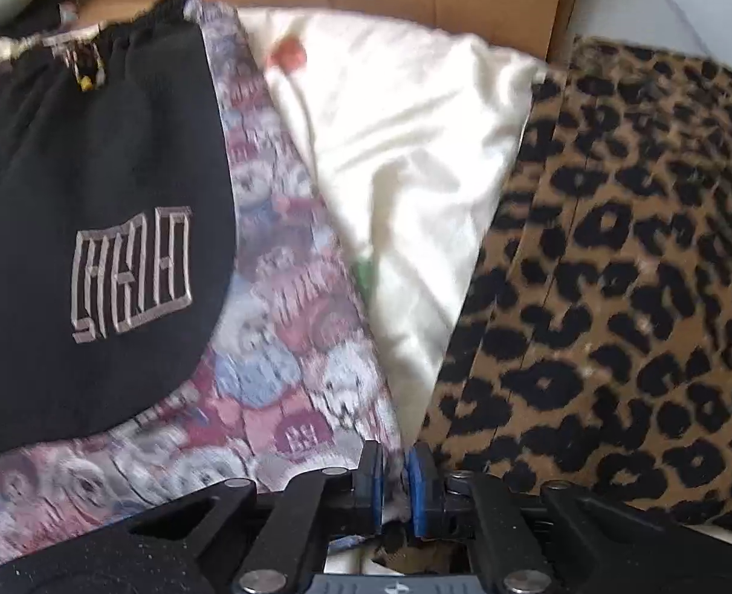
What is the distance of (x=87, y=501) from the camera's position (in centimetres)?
18.0

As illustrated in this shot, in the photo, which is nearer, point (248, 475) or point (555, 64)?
point (248, 475)

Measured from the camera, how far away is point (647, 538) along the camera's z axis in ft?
0.181

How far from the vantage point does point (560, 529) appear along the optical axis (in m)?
0.069

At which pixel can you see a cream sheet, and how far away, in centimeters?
(405, 134), 28.3 centimeters

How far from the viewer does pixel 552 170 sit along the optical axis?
0.188 metres

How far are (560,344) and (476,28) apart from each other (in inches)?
12.44

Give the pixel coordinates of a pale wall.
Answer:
(705, 2)

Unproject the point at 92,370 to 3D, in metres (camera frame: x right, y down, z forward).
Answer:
(-0.151, 0.036, 0.213)

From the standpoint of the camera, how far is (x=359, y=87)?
1.024 feet

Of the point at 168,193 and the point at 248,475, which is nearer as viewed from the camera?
the point at 248,475

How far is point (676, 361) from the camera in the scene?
153 mm

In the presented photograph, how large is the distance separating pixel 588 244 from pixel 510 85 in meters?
0.187

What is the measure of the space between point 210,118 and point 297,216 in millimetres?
127

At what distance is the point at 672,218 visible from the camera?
166 mm

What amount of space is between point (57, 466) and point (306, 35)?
376 mm

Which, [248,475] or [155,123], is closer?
[248,475]

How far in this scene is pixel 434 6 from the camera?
0.344 metres

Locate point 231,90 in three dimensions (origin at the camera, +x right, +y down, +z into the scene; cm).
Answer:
(-10.2, -15.6, 30.4)
